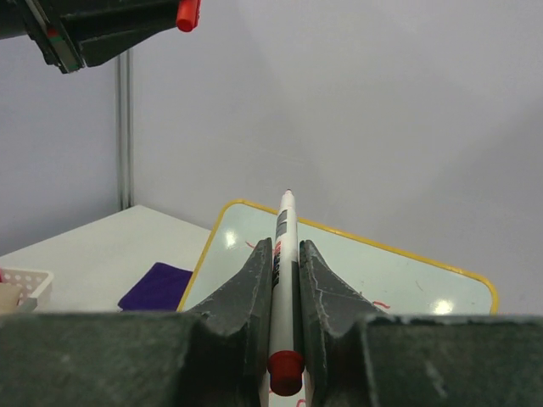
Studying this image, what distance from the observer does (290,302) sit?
10.9 cm

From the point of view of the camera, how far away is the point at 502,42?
58.8cm

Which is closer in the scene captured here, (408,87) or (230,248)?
(230,248)

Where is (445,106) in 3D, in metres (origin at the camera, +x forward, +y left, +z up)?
(0.652, -0.319, 0.178)

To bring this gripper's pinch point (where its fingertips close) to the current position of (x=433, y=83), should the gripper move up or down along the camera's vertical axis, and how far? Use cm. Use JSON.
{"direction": "up", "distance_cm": 23.6}

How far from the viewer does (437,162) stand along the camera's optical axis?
684 millimetres

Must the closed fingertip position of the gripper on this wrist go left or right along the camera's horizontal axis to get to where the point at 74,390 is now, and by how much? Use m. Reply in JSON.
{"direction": "left", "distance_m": 0.023}

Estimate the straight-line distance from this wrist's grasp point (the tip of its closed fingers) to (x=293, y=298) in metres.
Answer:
0.04

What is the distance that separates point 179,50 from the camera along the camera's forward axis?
85.4cm

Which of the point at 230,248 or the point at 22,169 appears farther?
the point at 22,169

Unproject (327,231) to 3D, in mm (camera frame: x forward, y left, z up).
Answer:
(455, -70, -34)

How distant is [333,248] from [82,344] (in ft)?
1.39

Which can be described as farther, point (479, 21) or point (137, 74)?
point (137, 74)

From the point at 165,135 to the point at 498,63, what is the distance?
73.7cm

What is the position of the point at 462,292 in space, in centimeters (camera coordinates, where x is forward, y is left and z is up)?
(38.8, -20.9, -9.8)

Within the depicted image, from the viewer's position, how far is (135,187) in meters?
1.04

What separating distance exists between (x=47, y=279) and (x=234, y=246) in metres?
0.30

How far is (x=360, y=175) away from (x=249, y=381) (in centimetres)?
72.3

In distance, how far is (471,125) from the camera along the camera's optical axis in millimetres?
642

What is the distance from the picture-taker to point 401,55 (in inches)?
26.01

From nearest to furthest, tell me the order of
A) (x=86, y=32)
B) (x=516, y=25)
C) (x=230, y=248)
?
(x=86, y=32), (x=230, y=248), (x=516, y=25)

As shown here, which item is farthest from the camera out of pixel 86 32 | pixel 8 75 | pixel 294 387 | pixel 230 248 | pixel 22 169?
pixel 22 169

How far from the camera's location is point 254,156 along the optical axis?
0.85 m

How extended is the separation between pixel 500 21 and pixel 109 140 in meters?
0.88

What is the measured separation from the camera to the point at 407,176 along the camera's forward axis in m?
0.71

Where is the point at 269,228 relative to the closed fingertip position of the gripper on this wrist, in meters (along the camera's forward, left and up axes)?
(0.328, 0.008, -0.015)

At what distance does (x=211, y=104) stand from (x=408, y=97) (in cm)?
43.7
